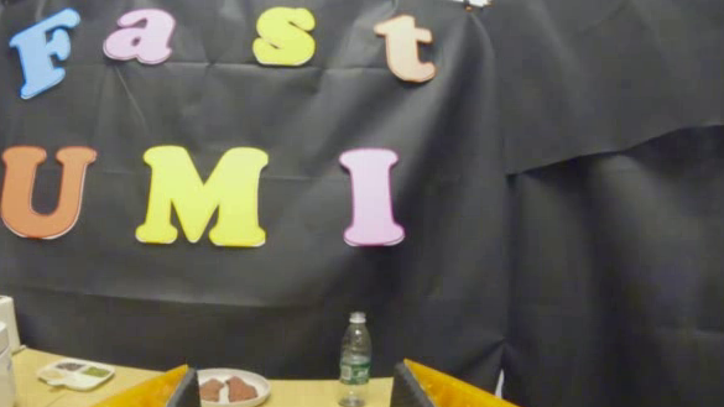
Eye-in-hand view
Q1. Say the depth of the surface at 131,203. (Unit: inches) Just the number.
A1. 36.8

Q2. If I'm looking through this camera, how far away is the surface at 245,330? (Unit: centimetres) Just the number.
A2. 94.7

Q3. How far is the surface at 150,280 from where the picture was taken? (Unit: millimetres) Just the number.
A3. 912

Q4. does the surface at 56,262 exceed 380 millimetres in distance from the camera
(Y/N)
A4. Y

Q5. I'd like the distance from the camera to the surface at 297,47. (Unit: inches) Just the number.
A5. 44.2

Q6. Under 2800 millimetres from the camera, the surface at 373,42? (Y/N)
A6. Y

